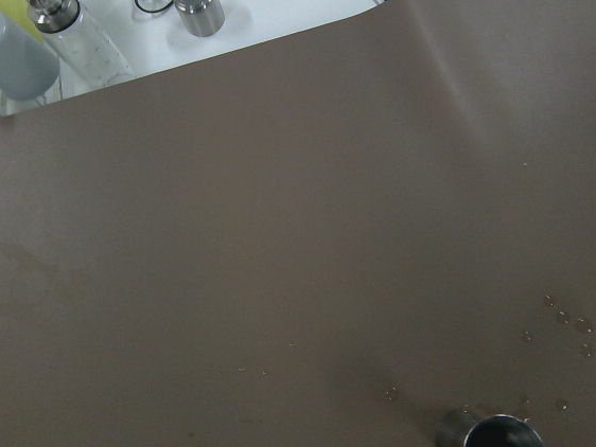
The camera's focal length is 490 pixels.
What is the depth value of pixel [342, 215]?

From where the picture was taken, pixel [342, 215] is about 0.459 m away.

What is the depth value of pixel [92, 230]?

From where the picture was taken, pixel [92, 230] is about 0.507 m away.

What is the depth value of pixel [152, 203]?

From where the picture was taken, pixel [152, 203] is about 0.503 m away.

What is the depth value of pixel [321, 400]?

From where the picture was taken, pixel [321, 400] is about 0.409 m away.

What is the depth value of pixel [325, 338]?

From where the picture was taken, pixel [325, 338] is about 0.426 m away.

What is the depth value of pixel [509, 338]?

From where the picture was taken, pixel [509, 338] is about 0.398 m away.

